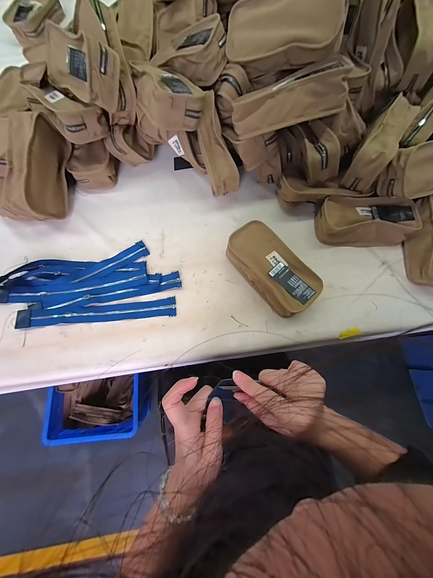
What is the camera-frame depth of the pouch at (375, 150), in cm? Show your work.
Opposite edges: (405, 97), (352, 190)
Physical size parallel to the image plane ≈ 21.2 cm
Size in pixels = √((405 - 352)² + (190 - 97)²) = 107 px
Focal length ≈ 210 px
Depth = focal length × physical size / size in pixels = 210 × 21.2 / 107 = 41.6 cm
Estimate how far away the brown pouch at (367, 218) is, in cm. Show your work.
Opposite edges: (313, 220), (421, 224)
Physical size parallel to the image plane ≈ 22.6 cm
Size in pixels = √((421 - 313)² + (224 - 220)²) = 108 px
Depth = focal length × physical size / size in pixels = 210 × 22.6 / 108 = 43.9 cm
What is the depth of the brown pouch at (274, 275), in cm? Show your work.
Opposite edges: (233, 232), (308, 306)
Physical size parallel to the image plane ≈ 20.2 cm
Size in pixels = √((308 - 233)² + (306 - 232)²) = 105 px
Depth = focal length × physical size / size in pixels = 210 × 20.2 / 105 = 40.4 cm
